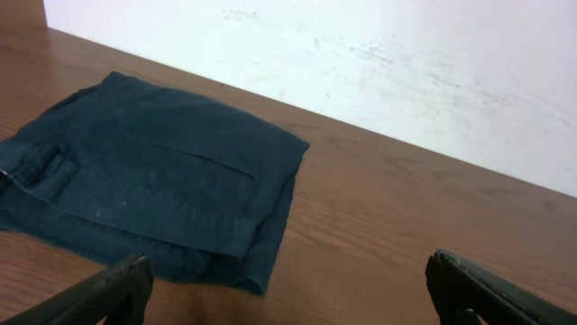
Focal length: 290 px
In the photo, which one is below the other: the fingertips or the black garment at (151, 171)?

the fingertips

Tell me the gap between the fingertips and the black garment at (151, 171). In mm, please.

220 millimeters

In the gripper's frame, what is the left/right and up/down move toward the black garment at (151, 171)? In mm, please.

left: 130 millimeters and down: 55 millimeters

